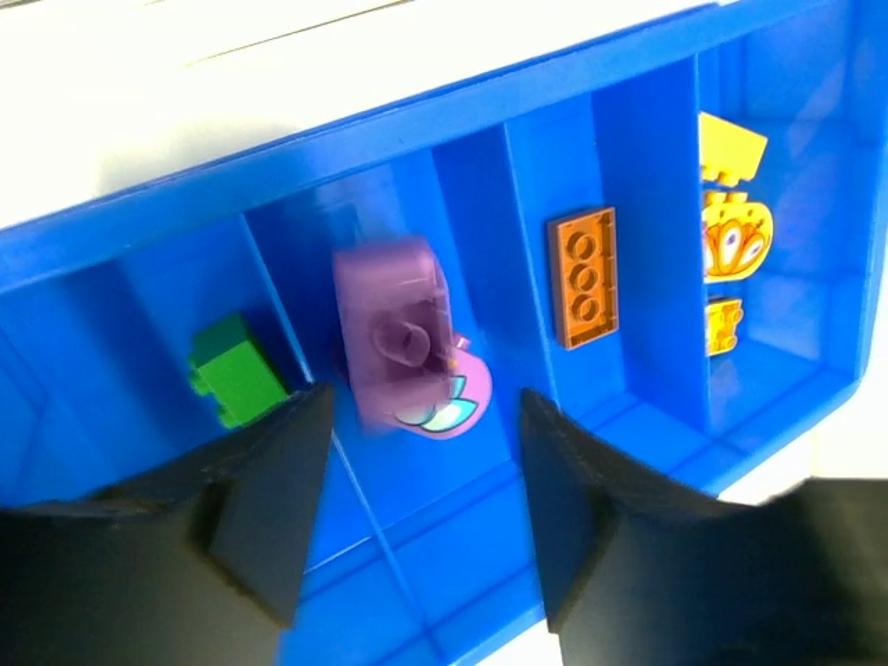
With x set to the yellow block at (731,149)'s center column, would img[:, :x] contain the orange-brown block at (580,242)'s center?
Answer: Yes.
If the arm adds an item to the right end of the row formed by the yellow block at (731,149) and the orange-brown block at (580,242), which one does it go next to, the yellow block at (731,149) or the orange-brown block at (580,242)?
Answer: The yellow block.
